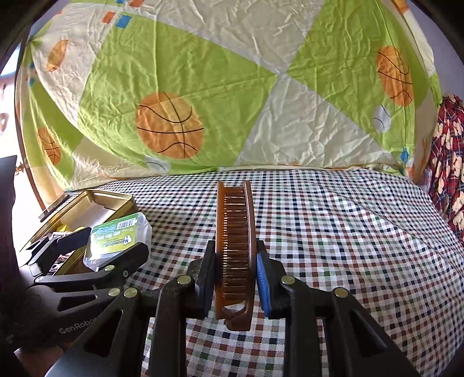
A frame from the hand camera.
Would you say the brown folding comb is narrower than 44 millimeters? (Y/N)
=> Y
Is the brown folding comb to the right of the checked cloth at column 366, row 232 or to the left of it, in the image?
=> left
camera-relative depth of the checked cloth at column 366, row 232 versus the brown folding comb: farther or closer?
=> farther
